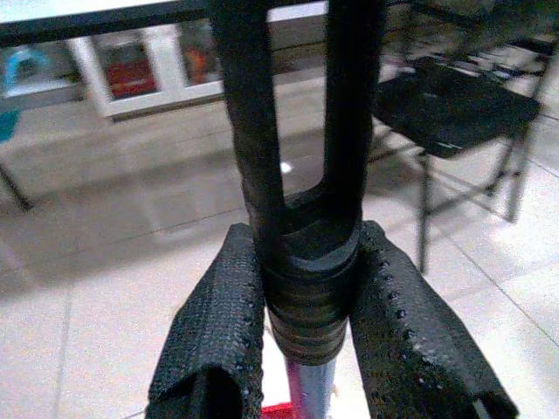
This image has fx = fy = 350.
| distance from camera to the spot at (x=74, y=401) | 30 inches |
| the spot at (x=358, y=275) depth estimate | 3 inches |
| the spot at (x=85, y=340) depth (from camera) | 34 inches |
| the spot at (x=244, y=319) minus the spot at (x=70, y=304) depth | -35 inches |
